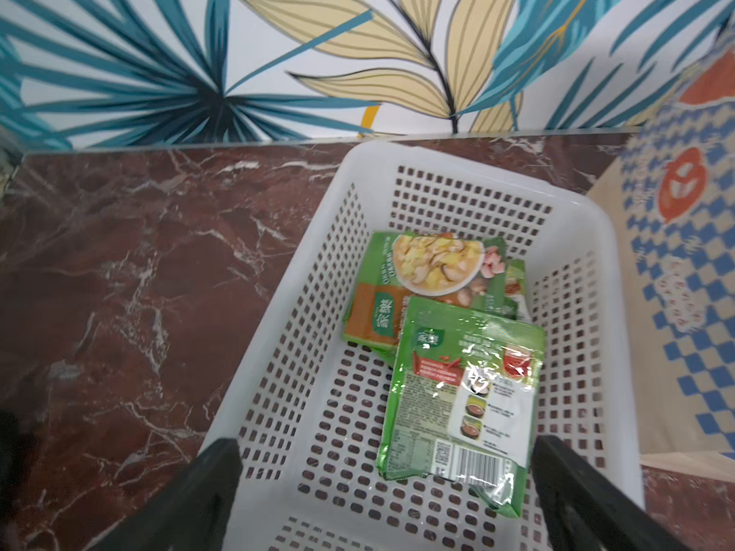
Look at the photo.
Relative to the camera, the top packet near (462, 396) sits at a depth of 27.8 cm.
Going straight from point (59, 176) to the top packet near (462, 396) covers 56.2 cm.
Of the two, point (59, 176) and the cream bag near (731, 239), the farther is point (59, 176).
